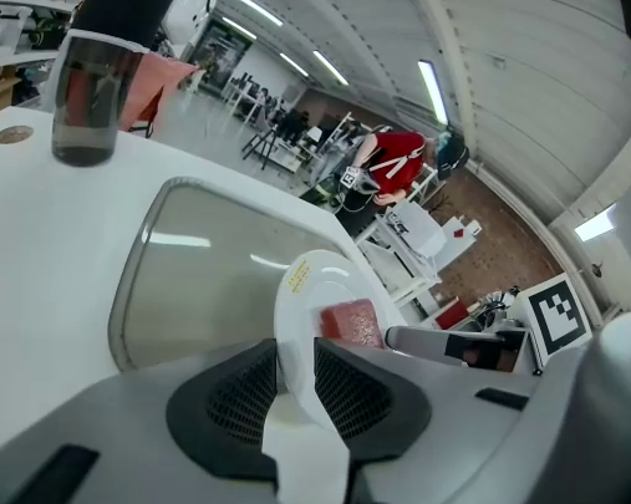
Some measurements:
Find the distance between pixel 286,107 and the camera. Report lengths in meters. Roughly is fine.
4.6m.
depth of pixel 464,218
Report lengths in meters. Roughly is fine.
3.0m.
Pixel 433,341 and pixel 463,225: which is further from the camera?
Pixel 463,225.
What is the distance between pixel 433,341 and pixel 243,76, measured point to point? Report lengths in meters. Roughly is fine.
6.1m.
